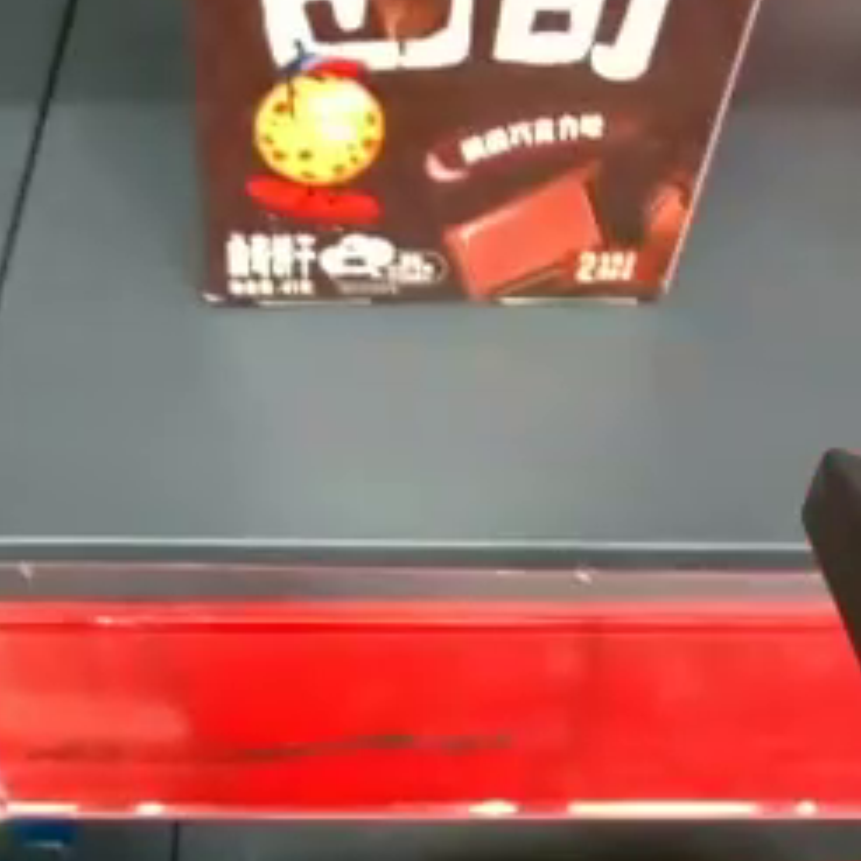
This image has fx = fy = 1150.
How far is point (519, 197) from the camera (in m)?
0.20
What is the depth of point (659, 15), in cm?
17.6
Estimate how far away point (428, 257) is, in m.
0.21
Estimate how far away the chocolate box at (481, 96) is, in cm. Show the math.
Physical size ≈ 8.7 cm
Endpoints: (197, 96), (726, 96)
Size in pixels = 726 − 197 = 529 px
Distance from the camera = focal length × physical size ÷ size in pixels = 1150 × 8.7 ÷ 529 = 18.9 cm
